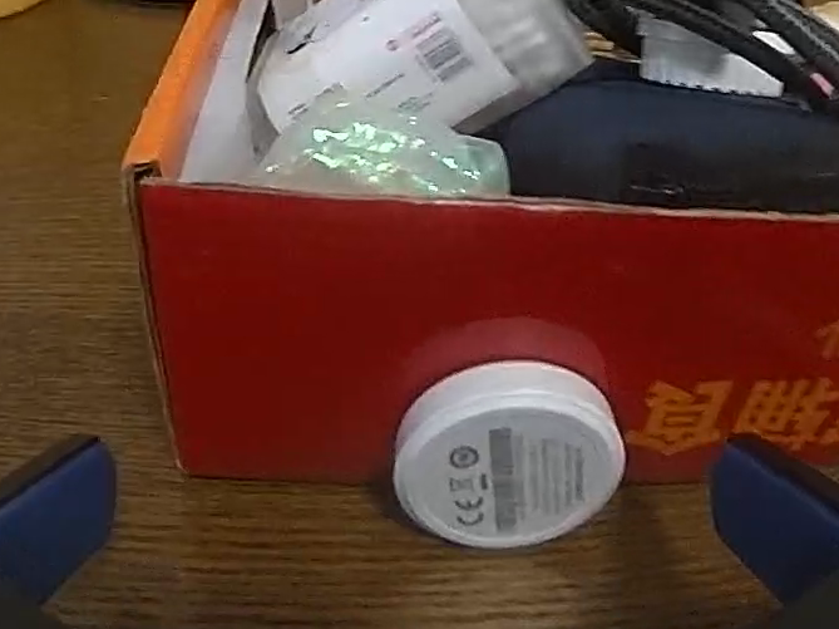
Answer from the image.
In top-left-origin pixel coordinates, is the y of the red-and-white round jar minus the y of the dark pouch positive or negative? positive
Using screen coordinates where y increases downward, is the dy needed to move a cursor from the dark pouch to the red-and-white round jar negative or positive? positive
Working rightmost-first in the camera view, which should be grasped before the other, the dark pouch or the red-and-white round jar? the dark pouch
Starting above the dark pouch, does the gripper need to move right in the image to reach the red-and-white round jar? no
